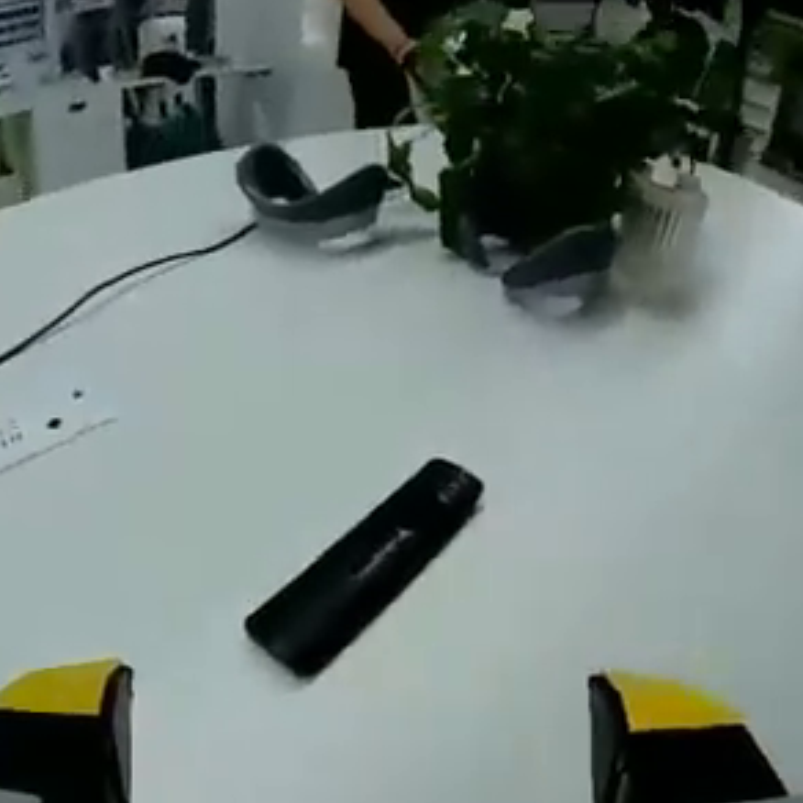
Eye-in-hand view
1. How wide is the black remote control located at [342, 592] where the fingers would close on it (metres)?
0.039m
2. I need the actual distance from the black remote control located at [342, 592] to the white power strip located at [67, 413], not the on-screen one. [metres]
0.236m
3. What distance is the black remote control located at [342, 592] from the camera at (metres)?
0.254m
